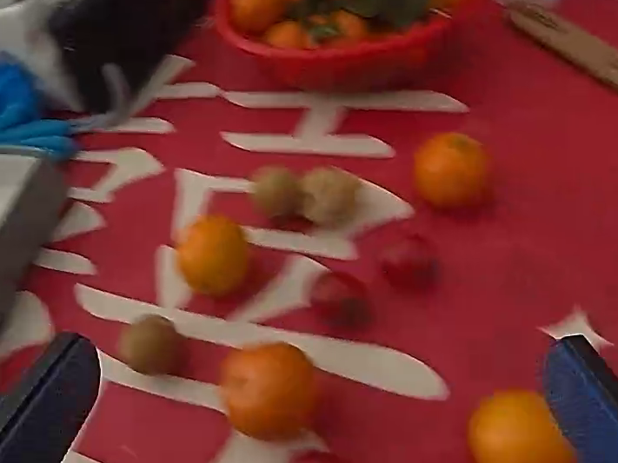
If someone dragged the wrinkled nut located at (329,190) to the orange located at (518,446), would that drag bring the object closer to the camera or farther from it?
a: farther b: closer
b: closer
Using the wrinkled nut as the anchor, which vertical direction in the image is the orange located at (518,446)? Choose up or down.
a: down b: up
a: down
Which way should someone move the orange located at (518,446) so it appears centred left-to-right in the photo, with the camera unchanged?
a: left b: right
a: left
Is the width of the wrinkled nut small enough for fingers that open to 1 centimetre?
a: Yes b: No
b: No
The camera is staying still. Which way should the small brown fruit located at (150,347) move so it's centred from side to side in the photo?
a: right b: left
a: right
